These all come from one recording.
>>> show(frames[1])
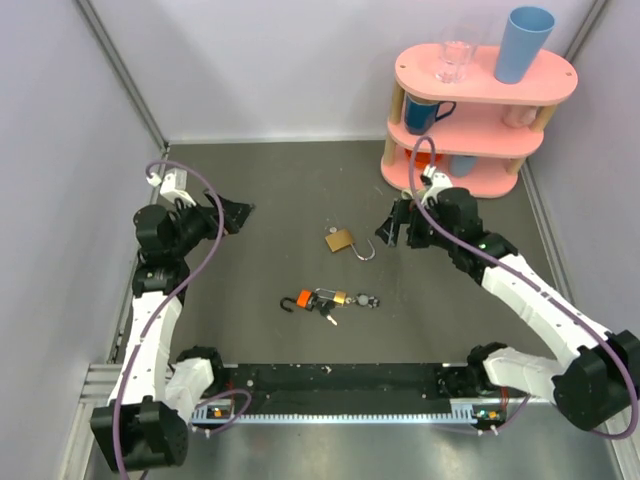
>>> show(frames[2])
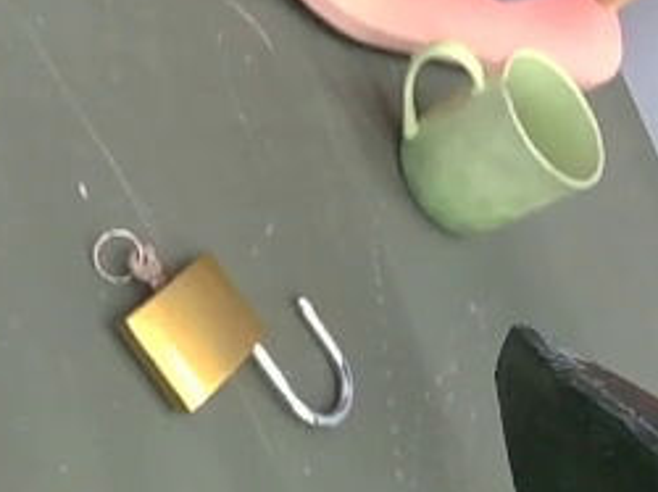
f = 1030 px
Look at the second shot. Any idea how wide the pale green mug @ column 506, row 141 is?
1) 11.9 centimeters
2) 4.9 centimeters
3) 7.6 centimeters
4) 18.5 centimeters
1
